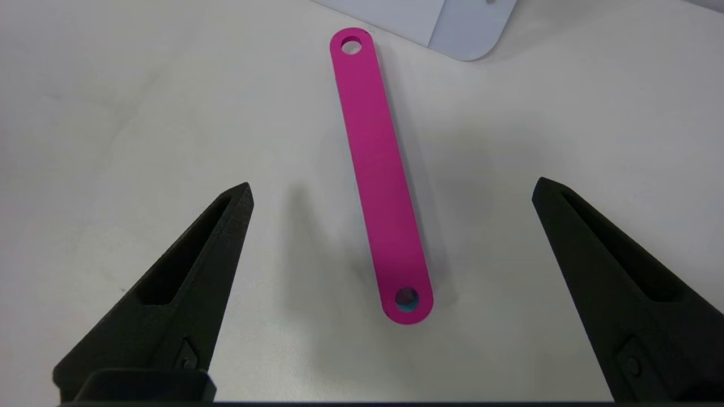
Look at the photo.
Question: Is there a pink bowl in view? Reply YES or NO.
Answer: NO

